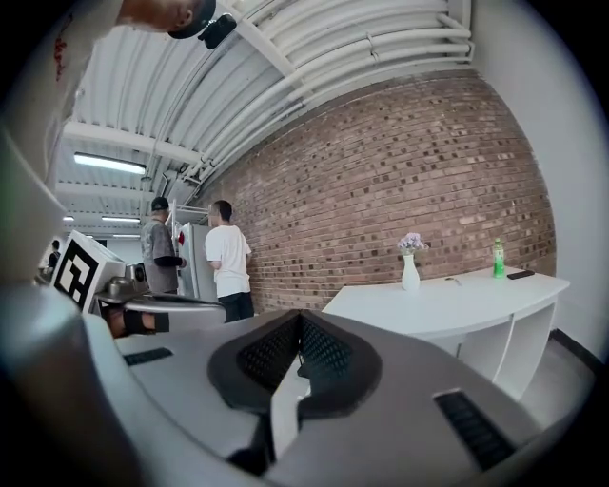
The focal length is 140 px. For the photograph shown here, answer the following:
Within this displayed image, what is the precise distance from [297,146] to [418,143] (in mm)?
1078

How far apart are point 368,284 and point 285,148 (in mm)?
1522

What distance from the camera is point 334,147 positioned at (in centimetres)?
110.9

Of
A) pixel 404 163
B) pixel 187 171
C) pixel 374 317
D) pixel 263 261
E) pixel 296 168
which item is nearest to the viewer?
pixel 374 317

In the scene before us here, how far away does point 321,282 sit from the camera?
46.45 inches

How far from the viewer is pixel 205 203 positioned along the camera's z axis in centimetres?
240.2

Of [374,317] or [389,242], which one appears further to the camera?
[389,242]

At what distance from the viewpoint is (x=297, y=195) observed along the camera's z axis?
1.305 meters

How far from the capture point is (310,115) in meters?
1.231

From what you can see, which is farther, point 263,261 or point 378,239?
point 263,261

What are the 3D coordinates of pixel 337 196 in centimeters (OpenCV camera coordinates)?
(27.7, -35.1, 110.7)

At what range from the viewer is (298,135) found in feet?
4.282

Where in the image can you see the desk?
(446, 295)

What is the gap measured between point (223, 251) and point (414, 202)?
1491mm

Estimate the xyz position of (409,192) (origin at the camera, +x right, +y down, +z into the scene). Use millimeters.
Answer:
(735, -328, 829)

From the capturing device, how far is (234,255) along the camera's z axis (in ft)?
3.842

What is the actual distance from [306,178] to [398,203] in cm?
79.3

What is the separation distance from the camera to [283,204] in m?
1.389
